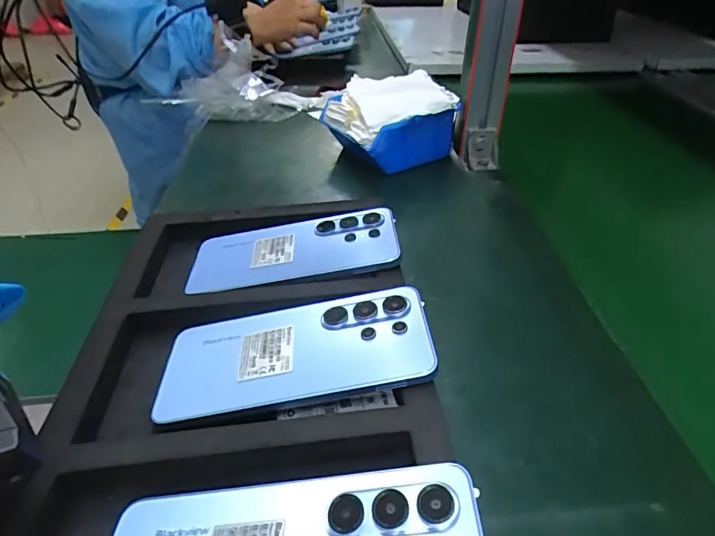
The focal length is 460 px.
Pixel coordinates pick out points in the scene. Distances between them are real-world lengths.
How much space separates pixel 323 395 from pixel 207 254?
0.192 metres

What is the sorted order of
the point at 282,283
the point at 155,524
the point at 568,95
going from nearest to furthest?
the point at 155,524 → the point at 282,283 → the point at 568,95

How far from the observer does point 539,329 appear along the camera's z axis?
334mm

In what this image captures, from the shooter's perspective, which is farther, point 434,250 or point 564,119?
point 564,119

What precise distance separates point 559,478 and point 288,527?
14.6 cm

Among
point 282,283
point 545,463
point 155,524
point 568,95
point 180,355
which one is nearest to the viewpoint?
point 155,524

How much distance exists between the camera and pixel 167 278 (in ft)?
1.262

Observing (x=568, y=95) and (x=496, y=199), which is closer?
(x=496, y=199)

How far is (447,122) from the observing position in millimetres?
537

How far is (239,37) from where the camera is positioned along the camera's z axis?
2.361ft

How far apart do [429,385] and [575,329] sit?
136mm

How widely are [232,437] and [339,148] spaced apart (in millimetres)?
472

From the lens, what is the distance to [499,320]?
1.149 ft

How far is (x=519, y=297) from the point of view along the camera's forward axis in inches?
14.35

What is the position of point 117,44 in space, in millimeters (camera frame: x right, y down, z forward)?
(-438, -408, 843)

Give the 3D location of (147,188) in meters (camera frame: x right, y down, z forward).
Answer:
(-0.527, -0.200, 1.159)

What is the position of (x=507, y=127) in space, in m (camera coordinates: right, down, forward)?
(0.344, -0.323, 1.045)

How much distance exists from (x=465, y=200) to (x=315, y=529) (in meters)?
0.364

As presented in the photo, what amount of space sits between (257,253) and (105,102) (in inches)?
36.68

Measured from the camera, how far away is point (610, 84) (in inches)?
37.07

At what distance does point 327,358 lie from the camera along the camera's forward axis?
0.921 ft

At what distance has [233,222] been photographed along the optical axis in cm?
42.2

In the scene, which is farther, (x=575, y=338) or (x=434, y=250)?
(x=434, y=250)
